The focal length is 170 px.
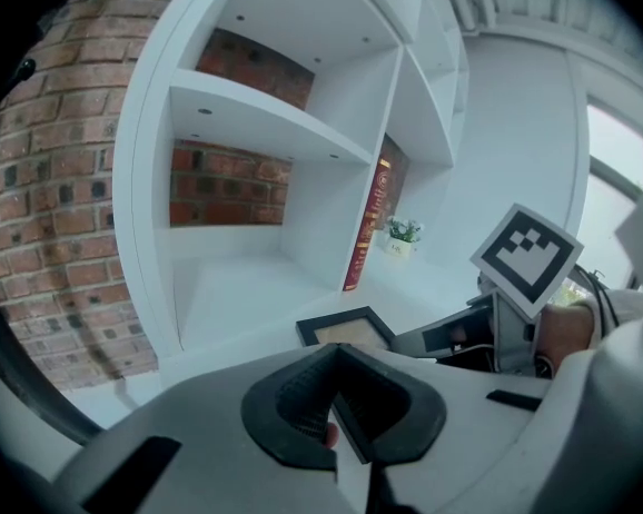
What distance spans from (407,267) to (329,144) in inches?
21.76

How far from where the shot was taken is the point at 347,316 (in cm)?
20.9

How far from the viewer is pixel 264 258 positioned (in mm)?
382

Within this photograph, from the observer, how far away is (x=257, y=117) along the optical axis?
13.5 centimetres

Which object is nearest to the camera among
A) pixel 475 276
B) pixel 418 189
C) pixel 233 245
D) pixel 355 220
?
pixel 355 220

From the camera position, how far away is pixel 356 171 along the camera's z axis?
0.255 m

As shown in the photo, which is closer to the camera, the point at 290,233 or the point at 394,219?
the point at 290,233

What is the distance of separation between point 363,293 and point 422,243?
647 millimetres

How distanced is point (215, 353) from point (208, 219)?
34.0 centimetres

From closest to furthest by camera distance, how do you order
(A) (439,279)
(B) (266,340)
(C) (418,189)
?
(B) (266,340), (A) (439,279), (C) (418,189)

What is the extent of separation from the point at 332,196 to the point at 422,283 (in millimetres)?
411

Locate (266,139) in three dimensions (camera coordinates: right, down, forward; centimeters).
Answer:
(-8.2, -17.2, 21.4)

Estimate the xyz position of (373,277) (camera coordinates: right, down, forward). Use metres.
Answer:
(0.140, 0.056, 0.439)

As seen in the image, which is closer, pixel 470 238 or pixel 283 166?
pixel 283 166

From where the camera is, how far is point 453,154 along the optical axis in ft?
1.787

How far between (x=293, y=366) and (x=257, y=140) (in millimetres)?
289

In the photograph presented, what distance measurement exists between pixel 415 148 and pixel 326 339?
84.4 centimetres

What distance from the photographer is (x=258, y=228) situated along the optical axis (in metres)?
0.394

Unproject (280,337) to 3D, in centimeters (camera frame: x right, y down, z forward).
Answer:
(-5.2, 10.0, 19.5)

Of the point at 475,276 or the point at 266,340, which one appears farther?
the point at 475,276

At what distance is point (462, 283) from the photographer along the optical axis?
59.9 centimetres

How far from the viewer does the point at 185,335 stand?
154mm

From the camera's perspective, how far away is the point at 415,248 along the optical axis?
0.822 m
